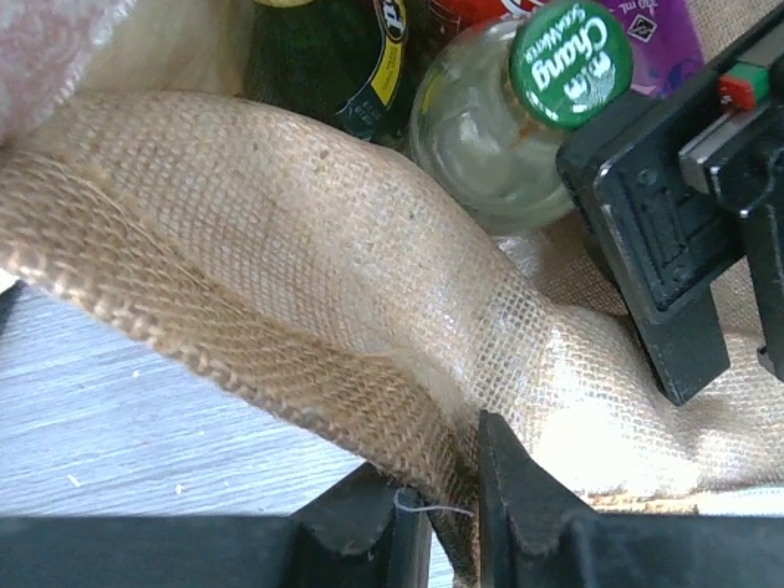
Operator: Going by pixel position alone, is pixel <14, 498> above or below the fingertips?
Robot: Pixel <14, 498> appears below the fingertips in the image.
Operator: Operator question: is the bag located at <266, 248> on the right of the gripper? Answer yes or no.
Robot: no
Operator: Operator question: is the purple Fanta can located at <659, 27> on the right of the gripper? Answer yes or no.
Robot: yes
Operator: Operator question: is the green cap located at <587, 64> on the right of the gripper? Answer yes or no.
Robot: yes
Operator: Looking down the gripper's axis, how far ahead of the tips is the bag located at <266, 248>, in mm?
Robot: Estimated 12 mm.
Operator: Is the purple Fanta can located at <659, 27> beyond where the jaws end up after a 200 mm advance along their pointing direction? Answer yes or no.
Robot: no
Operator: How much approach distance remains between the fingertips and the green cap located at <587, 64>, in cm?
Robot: 6.1 cm more.
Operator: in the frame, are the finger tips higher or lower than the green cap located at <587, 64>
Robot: In the frame, the finger tips appear lower than the green cap located at <587, 64>.
